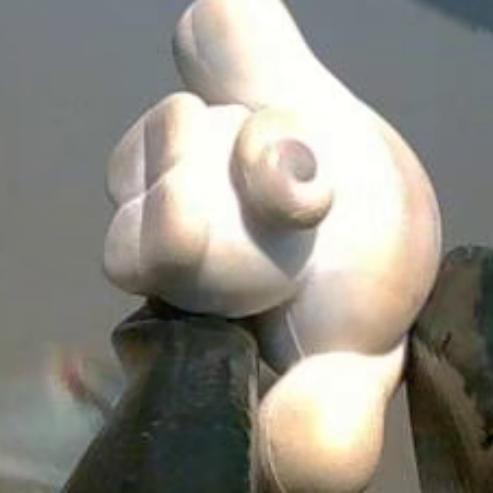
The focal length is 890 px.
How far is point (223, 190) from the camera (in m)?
0.083
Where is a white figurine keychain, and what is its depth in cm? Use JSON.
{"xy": [273, 206], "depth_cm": 8.1}
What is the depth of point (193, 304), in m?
0.086
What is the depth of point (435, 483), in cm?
8.8
